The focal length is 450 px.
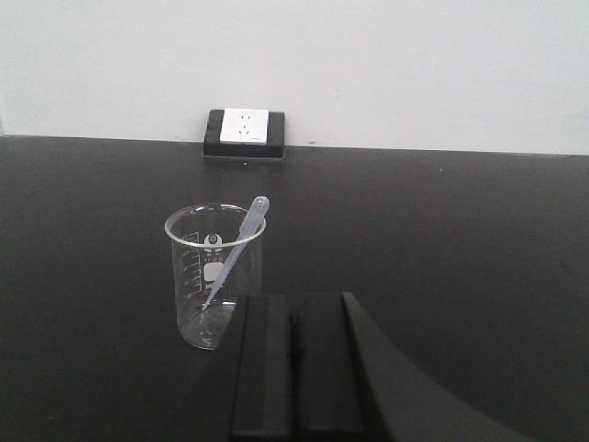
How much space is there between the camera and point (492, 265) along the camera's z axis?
48.0 cm

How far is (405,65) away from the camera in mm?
831

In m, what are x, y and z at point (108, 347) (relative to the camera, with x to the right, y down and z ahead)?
(-0.139, 0.106, 0.342)

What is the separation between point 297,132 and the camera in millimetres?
889

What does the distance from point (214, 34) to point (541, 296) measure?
667 mm

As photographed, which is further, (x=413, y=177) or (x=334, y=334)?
(x=413, y=177)

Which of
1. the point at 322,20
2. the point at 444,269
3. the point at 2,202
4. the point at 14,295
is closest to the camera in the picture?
the point at 14,295

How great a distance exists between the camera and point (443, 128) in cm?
87.8

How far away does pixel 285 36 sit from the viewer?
815 millimetres

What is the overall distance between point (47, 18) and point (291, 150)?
1.613ft

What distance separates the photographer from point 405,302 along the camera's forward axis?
0.41 metres

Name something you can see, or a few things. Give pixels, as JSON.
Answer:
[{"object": "transparent chemical", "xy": [236, 248]}, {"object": "beaker", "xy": [188, 275]}]

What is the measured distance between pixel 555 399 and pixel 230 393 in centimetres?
31.4

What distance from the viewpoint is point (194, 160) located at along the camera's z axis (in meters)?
0.79

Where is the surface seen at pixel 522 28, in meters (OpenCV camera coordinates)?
(0.399, -0.312, 0.800)

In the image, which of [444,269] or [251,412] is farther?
[444,269]

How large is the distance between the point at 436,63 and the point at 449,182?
0.25m

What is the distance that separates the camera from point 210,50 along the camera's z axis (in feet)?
2.72
